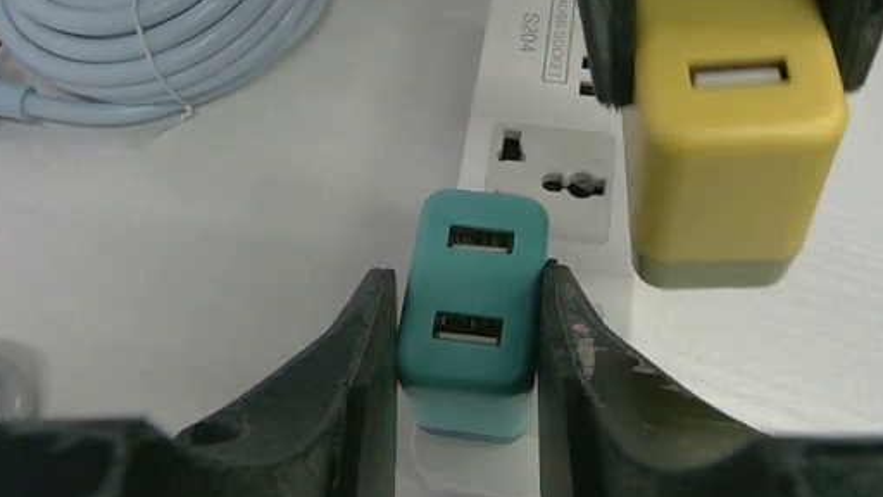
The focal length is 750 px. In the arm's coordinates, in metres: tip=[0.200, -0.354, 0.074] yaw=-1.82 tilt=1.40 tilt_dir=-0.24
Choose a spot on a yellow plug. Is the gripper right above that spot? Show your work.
Yellow plug: pixel (737, 116)
Spot straight below the gripper: (473, 281)
Offset right in the image ≈ 0.035 m
Offset up in the image ≈ -0.005 m (measured in the arm's xy plane; from this camera angle, the point appears above the landing spot)
Image right, in the arm's axes = (cos(yaw), sin(yaw)) = (cos(-1.82), sin(-1.82)) = (-0.247, -0.969)
Image up, in the arm's axes = (-sin(yaw), cos(yaw)) = (0.969, -0.247)
Move = offset right × image right + offset up × image up = 0.035 × (-0.247, -0.969) + (-0.005) × (0.969, -0.247) = (-0.013, -0.033) m
New position = tip + move = (0.200, -0.354) + (-0.013, -0.033) = (0.187, -0.387) m
Length of the move = √((-0.013)² + (-0.033)²) = 0.035 m
Lined up (within 0.02 m)? 0.035 ≥ 0.02, so no
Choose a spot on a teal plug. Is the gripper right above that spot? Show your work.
Teal plug: pixel (473, 289)
Spot straight below the gripper: (473, 281)
Offset right in the image ≈ 0.001 m
Offset up in the image ≈ -0.006 m
Image right, in the arm's axes = (cos(yaw), sin(yaw)) = (cos(-1.82), sin(-1.82)) = (-0.247, -0.969)
Image up, in the arm's axes = (-sin(yaw), cos(yaw)) = (0.969, -0.247)
Move = offset right × image right + offset up × image up = 0.001 × (-0.247, -0.969) + (-0.006) × (0.969, -0.247) = (-0.006, 0.001) m
New position = tip + move = (0.200, -0.354) + (-0.006, 0.001) = (0.194, -0.353) m
Length of the move = √((-0.006)² + 0.001²) = 0.006 m
Lined up (within 0.02 m)? 0.006 < 0.02, so yes
